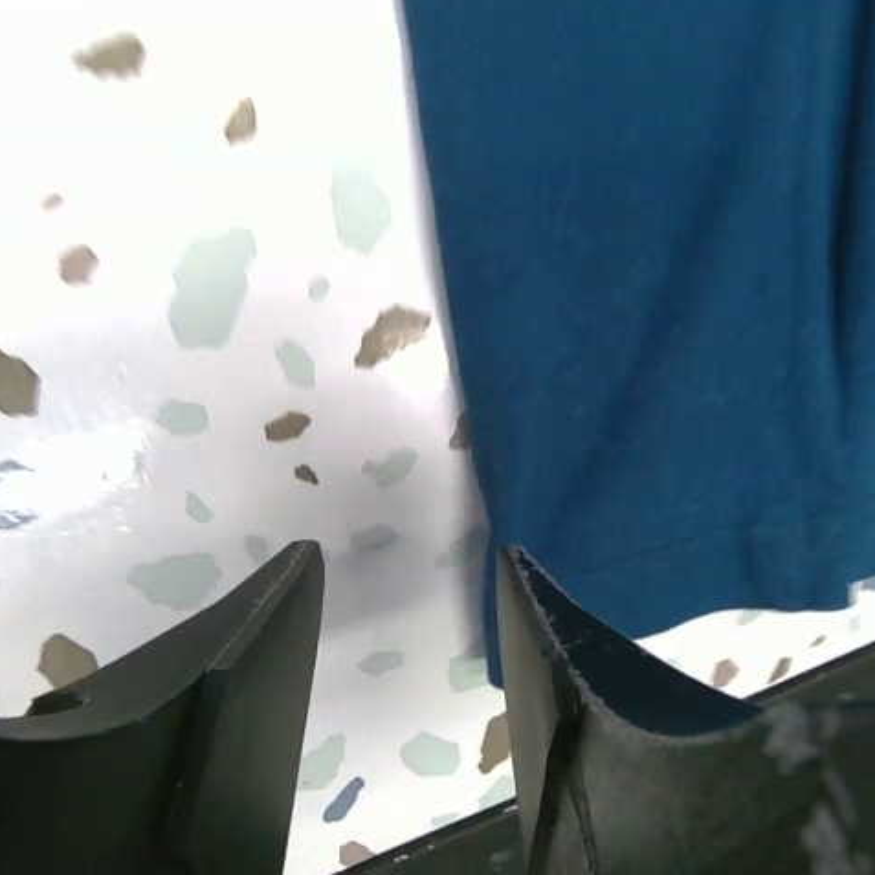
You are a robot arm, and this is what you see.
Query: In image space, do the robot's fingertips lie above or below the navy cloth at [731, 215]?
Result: below
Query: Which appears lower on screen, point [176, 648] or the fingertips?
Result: point [176, 648]
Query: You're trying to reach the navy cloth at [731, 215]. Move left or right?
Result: right
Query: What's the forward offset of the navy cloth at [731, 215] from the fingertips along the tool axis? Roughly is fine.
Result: 7 centimeters
